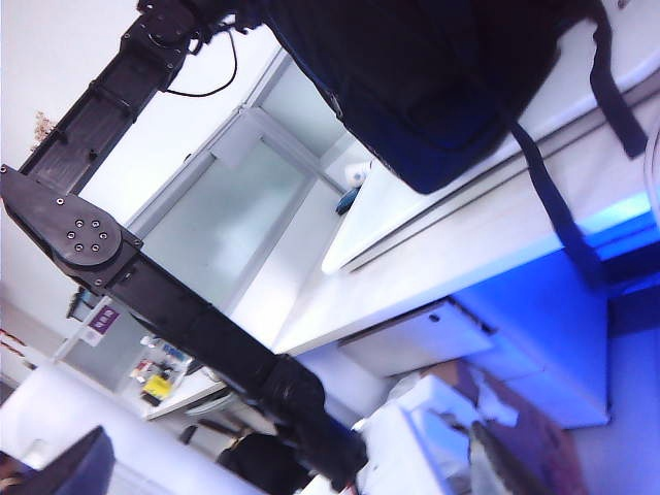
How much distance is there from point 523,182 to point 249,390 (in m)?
0.462

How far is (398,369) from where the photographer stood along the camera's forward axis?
1147 millimetres

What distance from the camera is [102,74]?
480 mm

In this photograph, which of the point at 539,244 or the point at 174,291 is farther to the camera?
the point at 539,244

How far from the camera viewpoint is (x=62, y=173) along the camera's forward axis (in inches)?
17.38

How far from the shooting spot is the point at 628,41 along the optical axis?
573 millimetres

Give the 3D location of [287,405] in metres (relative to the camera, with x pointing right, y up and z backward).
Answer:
(-0.051, -0.169, -0.497)

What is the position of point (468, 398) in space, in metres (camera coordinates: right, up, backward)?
(0.274, -0.315, -0.972)

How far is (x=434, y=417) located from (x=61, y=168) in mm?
781

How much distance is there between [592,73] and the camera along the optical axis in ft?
1.937

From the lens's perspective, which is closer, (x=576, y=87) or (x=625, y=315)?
(x=576, y=87)

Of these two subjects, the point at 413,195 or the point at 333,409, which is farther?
the point at 333,409

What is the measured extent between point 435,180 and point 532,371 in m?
0.538

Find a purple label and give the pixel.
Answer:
(104, 321)

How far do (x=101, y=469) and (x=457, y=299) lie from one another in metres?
0.908

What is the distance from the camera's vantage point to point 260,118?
1.272 meters

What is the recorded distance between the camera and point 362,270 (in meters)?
0.944

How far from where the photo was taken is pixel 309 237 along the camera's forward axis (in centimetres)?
125.8
